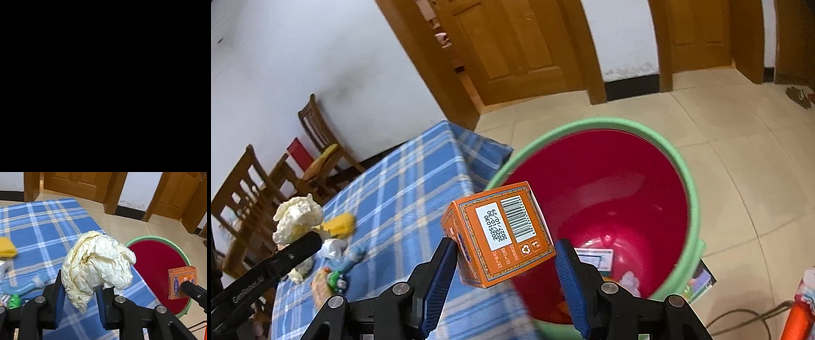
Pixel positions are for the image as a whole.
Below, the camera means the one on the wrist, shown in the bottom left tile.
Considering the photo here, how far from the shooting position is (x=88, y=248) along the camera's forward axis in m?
0.09

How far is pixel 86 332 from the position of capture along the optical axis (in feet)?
0.56

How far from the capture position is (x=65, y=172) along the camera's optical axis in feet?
4.24

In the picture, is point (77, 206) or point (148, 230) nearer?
point (77, 206)

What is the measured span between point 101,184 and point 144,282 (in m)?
1.39

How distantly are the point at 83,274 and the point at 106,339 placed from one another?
0.14 metres

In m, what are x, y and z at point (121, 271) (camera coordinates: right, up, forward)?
(0.012, -0.011, 0.089)

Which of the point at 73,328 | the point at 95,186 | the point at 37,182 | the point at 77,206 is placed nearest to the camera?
the point at 73,328

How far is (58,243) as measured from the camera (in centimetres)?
25.6

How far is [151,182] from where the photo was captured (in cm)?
116.6

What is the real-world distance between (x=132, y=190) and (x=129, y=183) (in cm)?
8.7

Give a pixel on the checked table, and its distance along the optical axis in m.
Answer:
[44,223], 0.282 m

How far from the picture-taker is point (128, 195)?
127.9cm

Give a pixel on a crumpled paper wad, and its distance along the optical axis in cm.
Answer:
(96,265), 8.7 cm

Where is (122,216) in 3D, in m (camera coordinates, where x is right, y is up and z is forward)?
(0.223, 0.433, 1.465)

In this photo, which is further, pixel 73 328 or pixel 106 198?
pixel 106 198

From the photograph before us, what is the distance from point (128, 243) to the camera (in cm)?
35.4

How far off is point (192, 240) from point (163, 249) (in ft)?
5.49

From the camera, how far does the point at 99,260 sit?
0.09 metres
